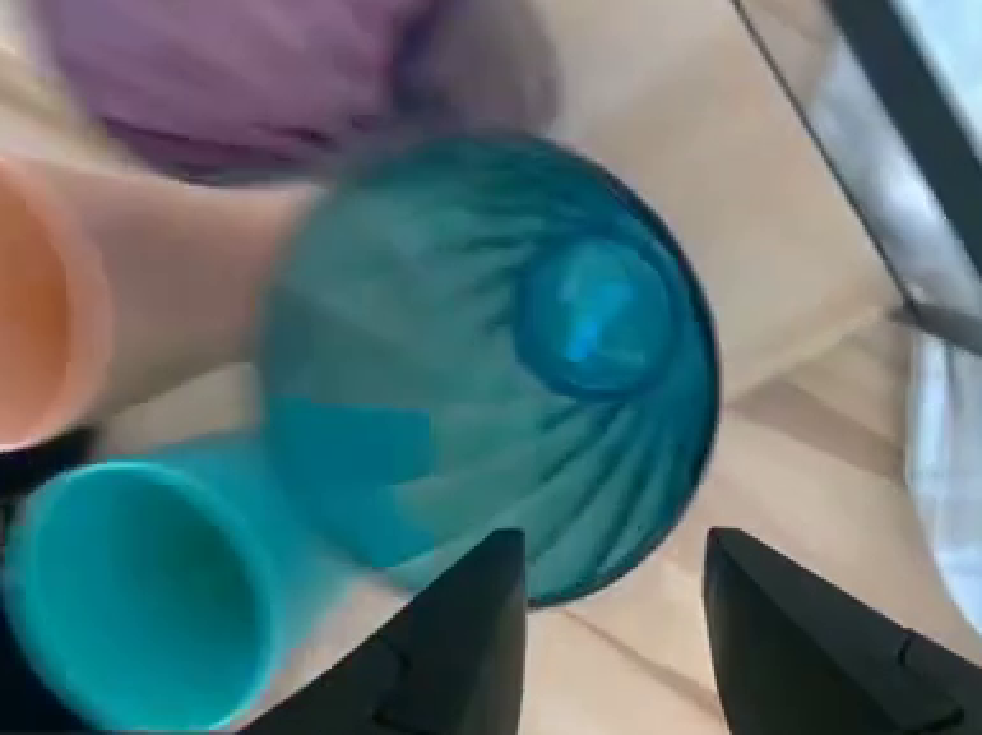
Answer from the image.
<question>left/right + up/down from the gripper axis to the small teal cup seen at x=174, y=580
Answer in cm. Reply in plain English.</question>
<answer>The alignment correction needed for the small teal cup seen at x=174, y=580 in the gripper frame is 12.7 centimetres left and 8.0 centimetres down.</answer>
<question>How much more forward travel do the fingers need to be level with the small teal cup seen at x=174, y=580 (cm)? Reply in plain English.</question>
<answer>The axial distance from the jaws to the small teal cup seen at x=174, y=580 is 12.3 centimetres.</answer>
